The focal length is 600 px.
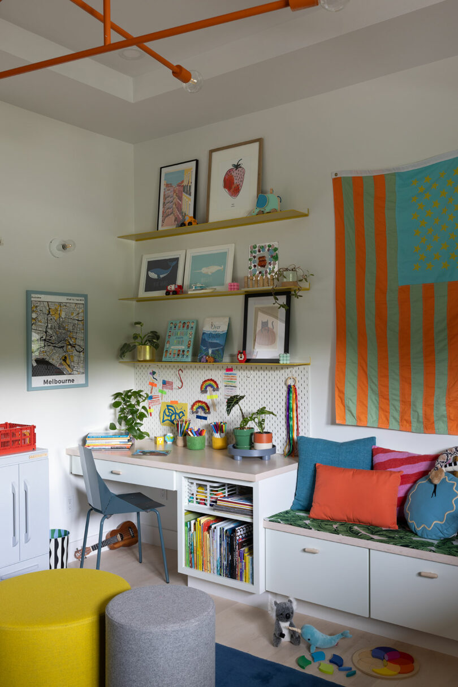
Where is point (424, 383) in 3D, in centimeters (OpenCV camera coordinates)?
(99, 20, 300)

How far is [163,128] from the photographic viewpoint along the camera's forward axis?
4.04 meters

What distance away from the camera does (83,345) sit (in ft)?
13.1

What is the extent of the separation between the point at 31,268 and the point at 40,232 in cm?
24

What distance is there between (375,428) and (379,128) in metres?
1.62

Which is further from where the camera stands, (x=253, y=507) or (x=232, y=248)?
(x=232, y=248)

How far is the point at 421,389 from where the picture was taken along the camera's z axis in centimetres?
301

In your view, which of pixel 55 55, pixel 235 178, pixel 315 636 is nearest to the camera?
pixel 315 636

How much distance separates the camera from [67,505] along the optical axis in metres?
3.88

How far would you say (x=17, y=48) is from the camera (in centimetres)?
298

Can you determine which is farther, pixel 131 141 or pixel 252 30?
pixel 131 141

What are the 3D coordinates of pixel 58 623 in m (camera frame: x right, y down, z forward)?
(-0.57, 0.94, 1.99)

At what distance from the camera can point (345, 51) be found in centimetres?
292

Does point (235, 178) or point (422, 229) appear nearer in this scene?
point (422, 229)

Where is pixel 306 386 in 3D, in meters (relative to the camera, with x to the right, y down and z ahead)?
(0.45, 0.25, 3.44)

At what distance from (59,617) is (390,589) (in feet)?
4.72

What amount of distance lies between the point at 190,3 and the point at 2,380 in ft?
7.49

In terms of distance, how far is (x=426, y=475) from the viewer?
290 centimetres

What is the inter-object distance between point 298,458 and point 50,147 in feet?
8.12

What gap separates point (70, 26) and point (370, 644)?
10.8 ft

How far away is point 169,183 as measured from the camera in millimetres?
4121

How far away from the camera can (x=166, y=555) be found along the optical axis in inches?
154

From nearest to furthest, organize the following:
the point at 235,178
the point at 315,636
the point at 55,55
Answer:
the point at 315,636
the point at 55,55
the point at 235,178
